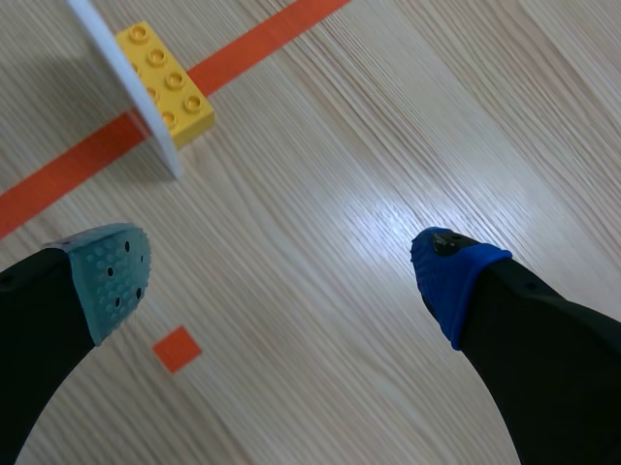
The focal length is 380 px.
- Next, the distance between the point at x=115, y=207 and the yellow brick at x=167, y=81. Give it in cm.
- roughly 7.7 cm
- Are the camera and the yellow brick at x=167, y=81 separated by more than 10 cm?
- yes
- The point at x=115, y=207 is how far from the camera (cm)?
- roughly 21.7 cm
